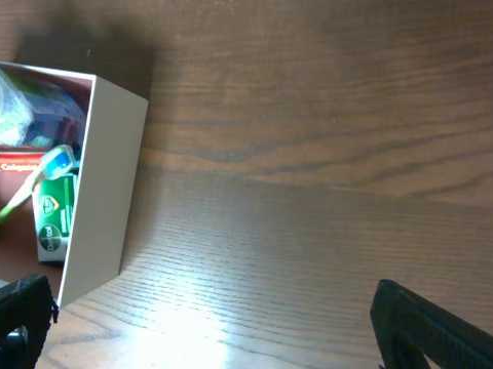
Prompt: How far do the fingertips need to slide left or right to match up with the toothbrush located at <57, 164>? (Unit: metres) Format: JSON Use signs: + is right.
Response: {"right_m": -0.142}

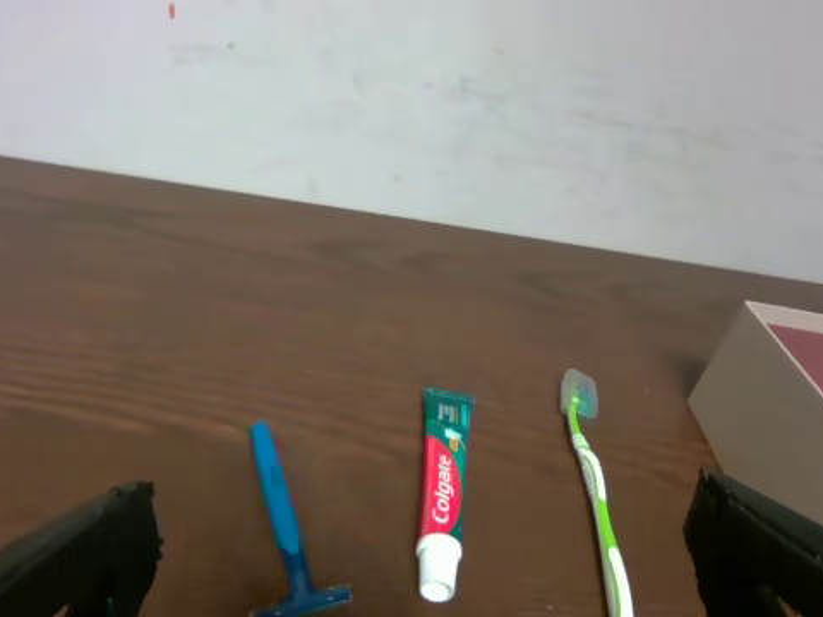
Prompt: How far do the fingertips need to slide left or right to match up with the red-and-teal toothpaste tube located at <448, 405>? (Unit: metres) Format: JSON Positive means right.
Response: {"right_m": 0.023}

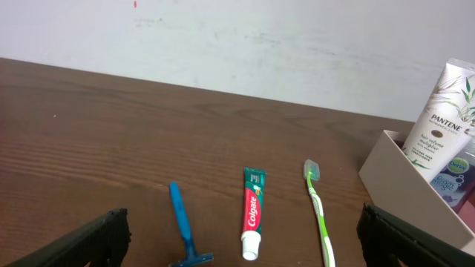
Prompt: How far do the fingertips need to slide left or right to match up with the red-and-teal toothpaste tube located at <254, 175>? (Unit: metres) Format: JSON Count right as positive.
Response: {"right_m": 0.023}

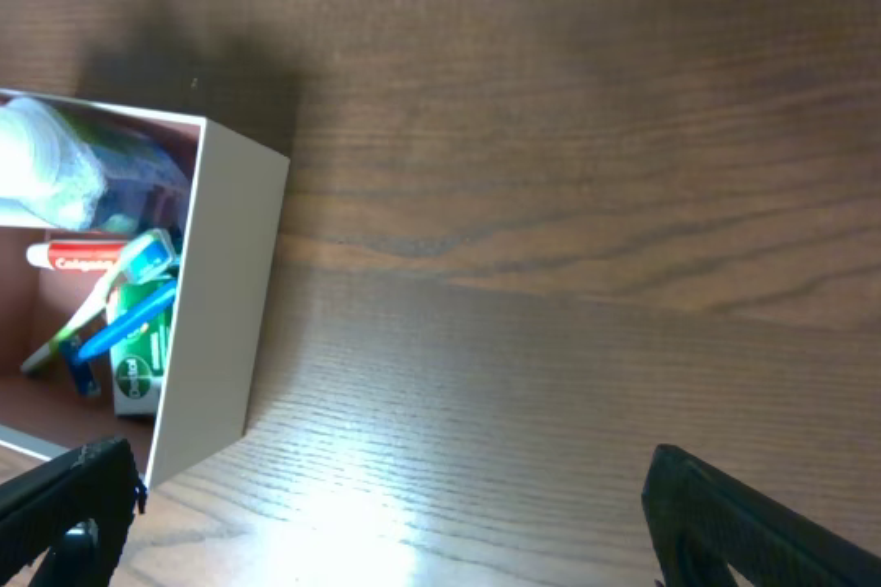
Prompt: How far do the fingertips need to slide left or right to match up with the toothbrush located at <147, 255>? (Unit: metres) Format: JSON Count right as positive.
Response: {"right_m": -0.139}

